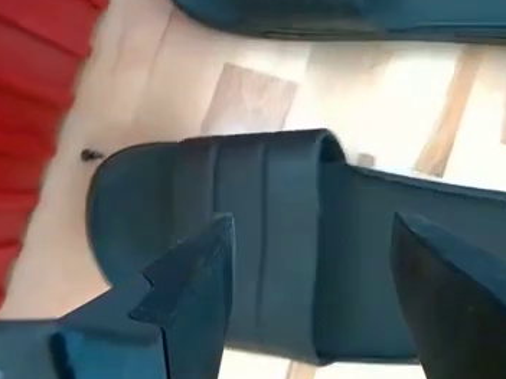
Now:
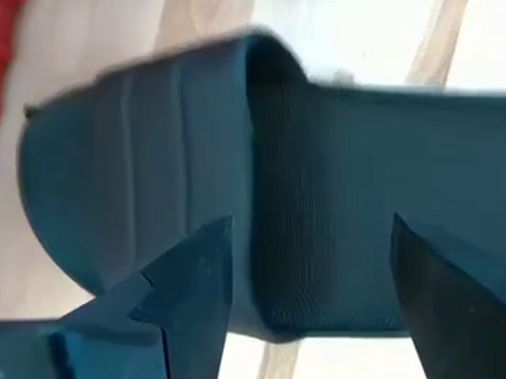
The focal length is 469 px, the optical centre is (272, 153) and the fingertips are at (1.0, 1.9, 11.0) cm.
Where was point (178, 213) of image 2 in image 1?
[254, 266]
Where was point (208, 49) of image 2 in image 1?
[285, 135]
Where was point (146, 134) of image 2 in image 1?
[227, 198]
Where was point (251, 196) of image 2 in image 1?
[316, 256]
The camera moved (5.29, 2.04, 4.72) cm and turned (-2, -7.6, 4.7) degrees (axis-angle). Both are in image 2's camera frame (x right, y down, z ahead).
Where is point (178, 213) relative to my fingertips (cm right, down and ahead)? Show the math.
Same point in image 1: (254, 266)
Lens distortion: small
With the camera's turn undone = (254, 266) rotated by (2, 7.6, -4.7) degrees = (325, 248)
Shift in x = 325 - 178 = 147 px
Pixels from centre = 325 - 272 = 53 px
Depth = (focal length * move right - pixels from centre * move ahead) / shift = (469 * 5.29 - 53 * 4.72) / 147 = (2481.01 - 250.16) / 147 = 2230.85 / 147 = 15.2 cm
Right of the camera = (x - centre x) * depth / focal length = (178 - 272) * 15.2 / 469 = -3.0 cm
Down from the camera = (y - centre y) * depth / focal length = (213 - 153) * 15.2 / 469 = 1.9 cm
Offset = (right, down, depth) - fingertips = (-3.0, 1.9, 15.2) - (1.0, 1.9, 11.0) = (-4.0, 0.0, 4.2) cm
Would the fingertips close on that exact spot? no
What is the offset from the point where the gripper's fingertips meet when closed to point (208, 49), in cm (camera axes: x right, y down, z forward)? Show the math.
Same point in image 1: (285, 135)
Lens distortion: small
With the camera's turn undone = (285, 135) rotated by (2, 7.6, -4.7) degrees = (346, 115)
Shift in x = 346 - 208 = 138 px
Pixels from centre = 346 - 272 = 74 px
Depth = (focal length * move right - pixels from centre * move ahead) / shift = (469 * 5.29 - 74 * 4.72) / 138 = (2481.01 - 349.28) / 138 = 2131.73 / 138 = 15.4 cm
Right of the camera = (x - centre x) * depth / focal length = (208 - 272) * 15.4 / 469 = -2.1 cm
Down from the camera = (y - centre y) * depth / focal length = (49 - 153) * 15.4 / 469 = -3.4 cm
Offset = (right, down, depth) - fingertips = (-2.1, -3.4, 15.4) - (1.0, 1.9, 11.0) = (-3.1, -5.3, 4.4) cm
Would the fingertips close on that exact spot? no
